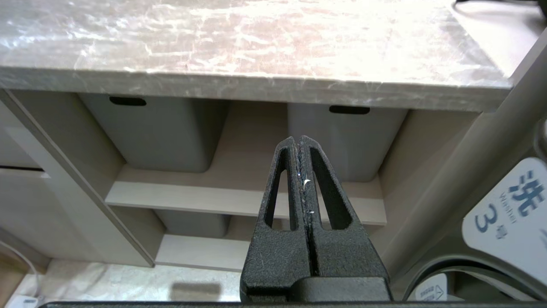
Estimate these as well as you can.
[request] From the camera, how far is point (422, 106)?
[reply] Approximately 33.6 centimeters.
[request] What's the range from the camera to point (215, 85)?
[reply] Approximately 33.8 centimeters.
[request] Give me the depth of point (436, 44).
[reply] Approximately 37.2 centimeters.
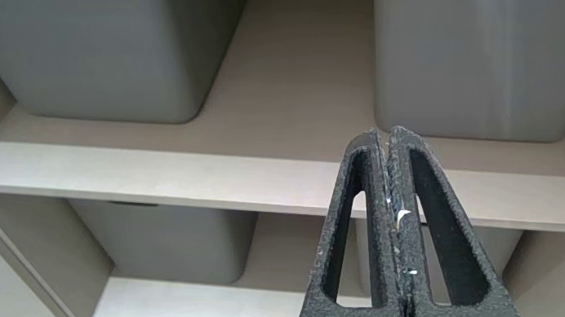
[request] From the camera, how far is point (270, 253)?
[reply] Approximately 96.3 centimeters.
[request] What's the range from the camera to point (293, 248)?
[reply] Approximately 96.5 centimeters.
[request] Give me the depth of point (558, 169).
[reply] Approximately 55.1 centimeters.
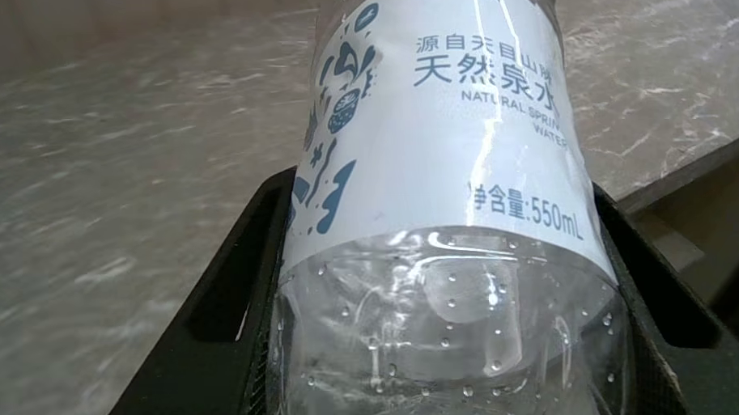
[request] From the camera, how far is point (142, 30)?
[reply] Approximately 62.8 centimeters.
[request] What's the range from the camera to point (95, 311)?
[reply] Approximately 35.0 centimeters.
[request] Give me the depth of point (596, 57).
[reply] Approximately 59.6 centimeters.
